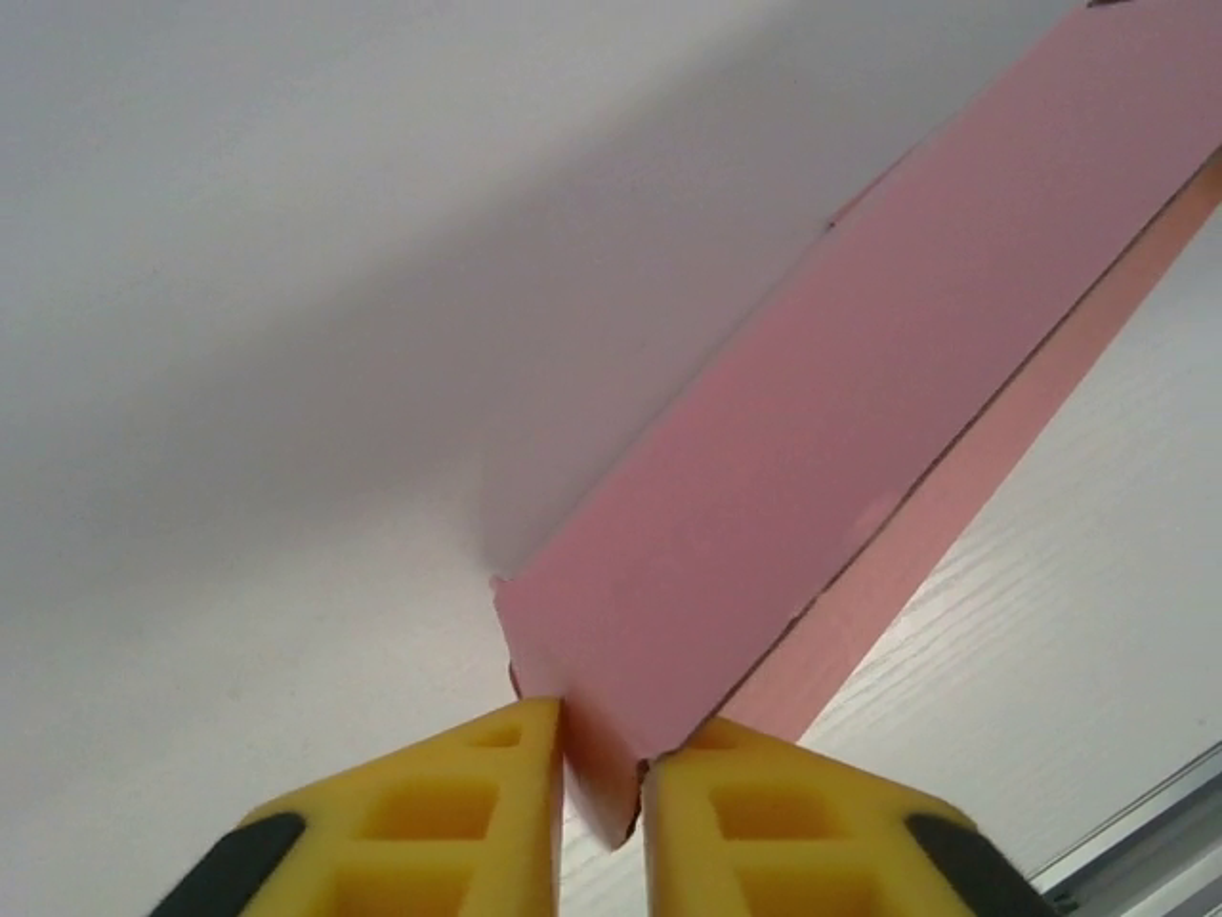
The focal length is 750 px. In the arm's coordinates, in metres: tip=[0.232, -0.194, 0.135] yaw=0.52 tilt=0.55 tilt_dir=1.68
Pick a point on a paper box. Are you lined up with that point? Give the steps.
Paper box: at (1020, 214)
Going straight down, the gripper lands at: (620, 736)
Offset right in the picture ≈ 0.057 m
Offset up in the picture ≈ 0.069 m
Picture right, in the arm's axes = (cos(yaw), sin(yaw)) = (cos(0.52), sin(0.52)) = (0.868, 0.497)
Picture up, in the arm's axes = (-sin(yaw), cos(yaw)) = (-0.497, 0.868)
Move = offset right · picture right + offset up · picture up = 0.057 · (0.868, 0.497) + 0.069 · (-0.497, 0.868) = (0.015, 0.088) m
New position = tip + move = (0.232, -0.194) + (0.015, 0.088) = (0.247, -0.106) m
Length of the move = √(0.015² + 0.088²) = 0.089 m
Lined up (within 0.02 m)? 0.089 ≥ 0.02, so no
